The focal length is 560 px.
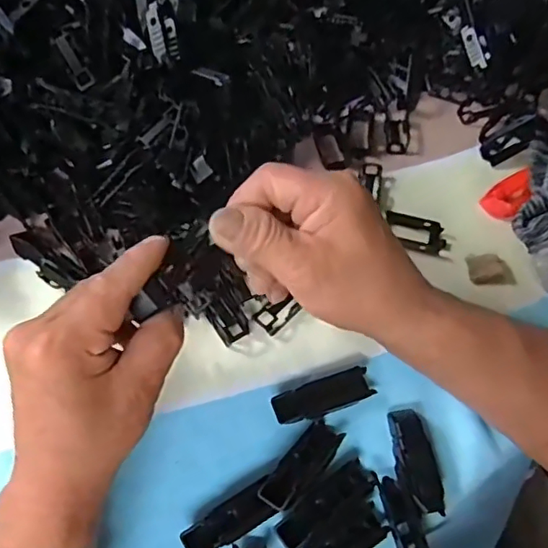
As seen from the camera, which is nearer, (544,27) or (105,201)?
(105,201)

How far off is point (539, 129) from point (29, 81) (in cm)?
39.6

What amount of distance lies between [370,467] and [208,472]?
0.102 meters

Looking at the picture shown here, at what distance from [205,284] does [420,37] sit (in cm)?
29.8

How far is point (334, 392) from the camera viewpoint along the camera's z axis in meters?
0.364

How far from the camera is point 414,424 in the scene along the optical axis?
0.349 meters

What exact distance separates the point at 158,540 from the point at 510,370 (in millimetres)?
223

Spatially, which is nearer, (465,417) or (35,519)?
(35,519)

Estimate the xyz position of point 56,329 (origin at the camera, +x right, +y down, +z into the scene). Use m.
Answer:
(-0.102, 0.027, 0.260)

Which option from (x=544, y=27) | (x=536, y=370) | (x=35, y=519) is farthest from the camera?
(x=544, y=27)

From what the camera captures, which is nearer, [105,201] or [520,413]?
[520,413]

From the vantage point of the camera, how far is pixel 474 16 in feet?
1.732

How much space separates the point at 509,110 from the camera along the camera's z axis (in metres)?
0.493

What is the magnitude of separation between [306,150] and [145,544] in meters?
0.324

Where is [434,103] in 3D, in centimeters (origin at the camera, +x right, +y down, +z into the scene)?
(13.8, -14.4, 50.9)

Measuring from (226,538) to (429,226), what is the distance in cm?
26.4

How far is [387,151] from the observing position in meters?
0.480

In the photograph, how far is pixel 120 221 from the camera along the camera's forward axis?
41.2 centimetres

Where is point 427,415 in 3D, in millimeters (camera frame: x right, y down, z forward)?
(100, 94, 362)

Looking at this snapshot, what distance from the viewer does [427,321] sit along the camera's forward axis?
0.301 metres

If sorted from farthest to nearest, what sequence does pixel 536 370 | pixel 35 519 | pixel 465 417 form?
1. pixel 465 417
2. pixel 536 370
3. pixel 35 519

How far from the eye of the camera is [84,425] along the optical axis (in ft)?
0.867

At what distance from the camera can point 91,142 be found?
17.02 inches
